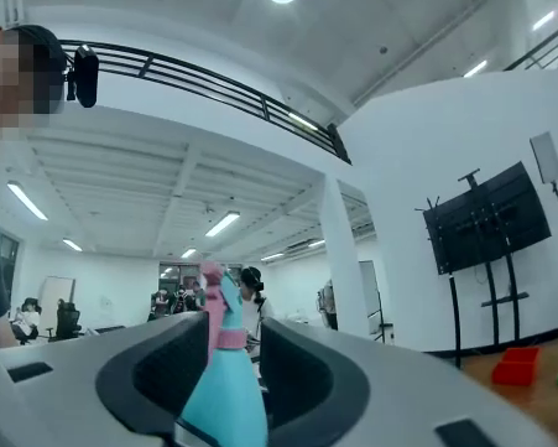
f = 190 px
The spot at pixel (95,297) is how far from the camera? In metres, please. A rough figure will do.
3.2 m

Could you estimate how far the spot at pixel (361,295) is from the camera? In metres, please. A rough figure will do.
1.8 m

Who's closer to the camera, the spot at pixel (296,152) or the spot at pixel (139,98)?
the spot at pixel (139,98)

How far apart are the spot at pixel (375,328) and the spot at pixel (95,297) in real space, point to point? In metres, please. A rough figure will do.
6.3 m

